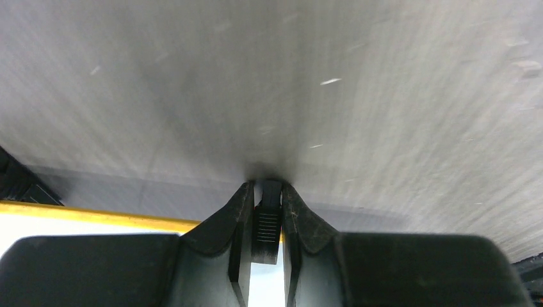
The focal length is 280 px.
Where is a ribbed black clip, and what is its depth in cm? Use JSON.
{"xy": [267, 224], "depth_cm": 12.8}
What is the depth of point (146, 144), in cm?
12.4
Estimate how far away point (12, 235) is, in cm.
15.3
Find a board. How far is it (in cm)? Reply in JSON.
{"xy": [64, 227], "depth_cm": 15.3}
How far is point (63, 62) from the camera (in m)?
0.089
